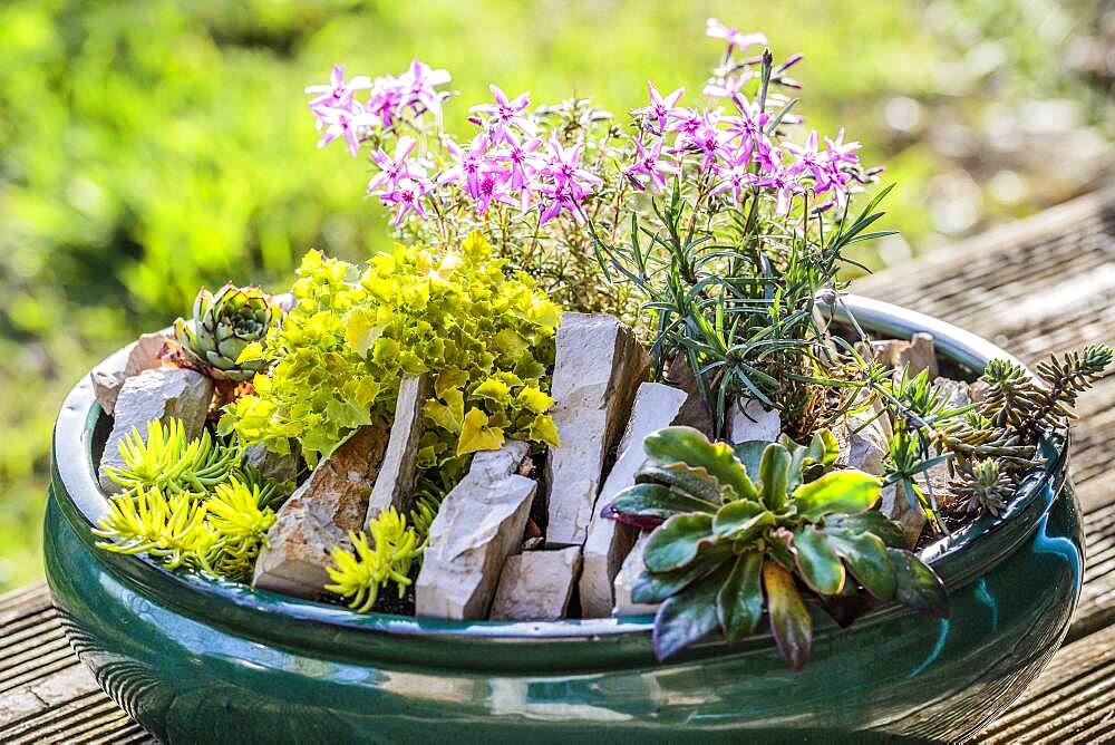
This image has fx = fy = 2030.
Across, is the flat stone seen at (587, 414) bigger than 0.46 inches? Return a boolean.

True

open gripper how much for the succulent rosette seen at (228, 331)?

~1.7 inches.

How long would the glazed pot rim be if I held it up to a ruler?

~13.4 inches.

